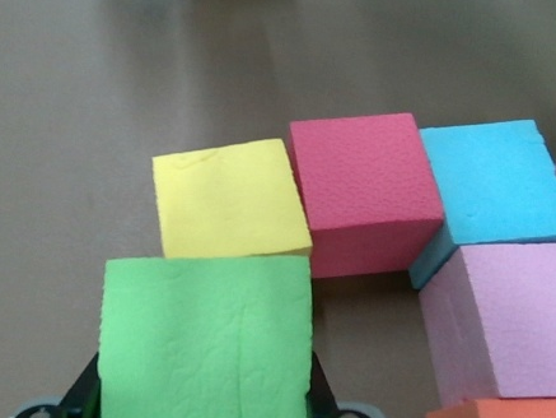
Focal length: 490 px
Q1. Point column 517, row 52 and point column 98, row 236: which is further from the camera?
A1. point column 517, row 52

Q2. How far is point column 0, row 74 from me, looking through this camera in meters? A rough figure will do. Just the number.
A2. 0.32

Q3. Need to know if point column 316, row 91 is further from the camera than point column 261, row 153. (yes/no)
A3. yes

Q4. Work out how far point column 500, row 149 is from the camera's viewpoint. I need it in meters. A rough figure will do. Just the number.
A4. 0.24

Q5. What's the length of the vector from point column 500, row 149 to point column 370, row 250 in meters? A rough figure will do. Just the number.
A5. 0.08

Q6. Let me know the depth of point column 370, row 250. I need it in meters. A rough figure will do. Just the number.
A6. 0.24

